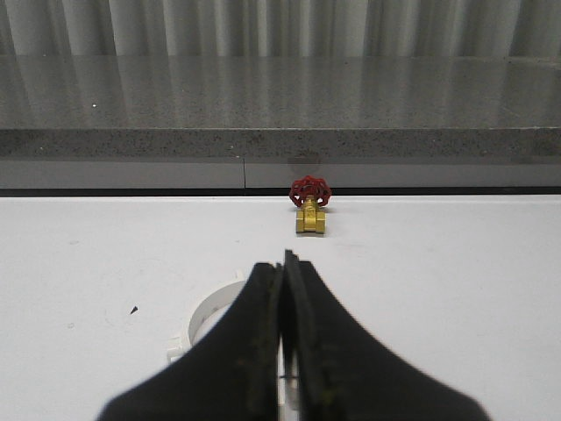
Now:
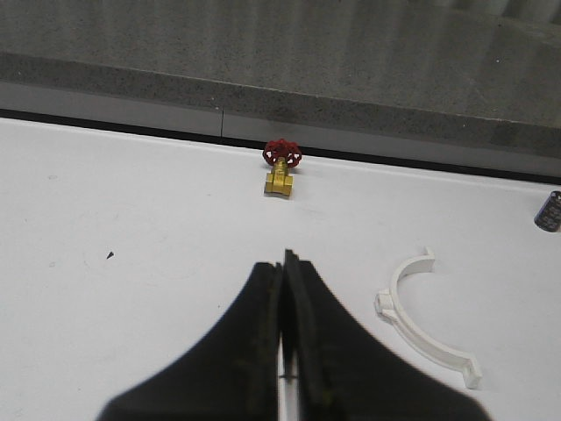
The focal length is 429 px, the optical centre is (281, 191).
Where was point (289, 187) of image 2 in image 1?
[322, 223]
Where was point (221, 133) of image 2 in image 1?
[245, 185]
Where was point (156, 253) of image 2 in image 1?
[184, 302]
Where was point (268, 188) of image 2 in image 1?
[300, 227]
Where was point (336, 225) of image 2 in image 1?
[380, 256]
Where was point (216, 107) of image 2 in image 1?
[237, 155]
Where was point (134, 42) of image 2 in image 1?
[152, 110]
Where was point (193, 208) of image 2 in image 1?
[221, 255]
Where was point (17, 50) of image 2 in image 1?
[39, 126]
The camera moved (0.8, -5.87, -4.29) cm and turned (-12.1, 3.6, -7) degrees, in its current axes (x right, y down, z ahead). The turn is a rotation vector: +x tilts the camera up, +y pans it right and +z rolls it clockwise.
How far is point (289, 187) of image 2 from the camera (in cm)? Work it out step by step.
In image 1: (322, 223)
Lens distortion: small
With the camera's turn undone = (322, 223) rotated by (12.1, -3.6, 7) degrees = (296, 135)
Parallax in y = 135 − 187 = -52 px
Pixels from centre = 135 − 191 = -56 px
Depth = (focal length × move down − pixels from centre × move ahead) / parallax = (429 × (-5.87) − (-56) × (-4.29)) / (-52) = (-2518.23 − 240.24) / (-52) = -2758.47 / (-52) = 53.0 cm
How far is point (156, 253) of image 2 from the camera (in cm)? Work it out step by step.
In image 1: (184, 302)
Lens distortion: small
With the camera's turn undone = (184, 302) rotated by (12.1, -3.6, 7) degrees = (151, 196)
Parallax in y = 196 − 253 = -57 px
Pixels from centre = 196 − 191 = 5 px
Depth = (focal length × move down − pixels from centre × move ahead) / parallax = (429 × (-5.87) − 5 × (-4.29)) / (-57) = (-2518.23 − (-21.45)) / (-57) = -2496.78 / (-57) = 43.8 cm
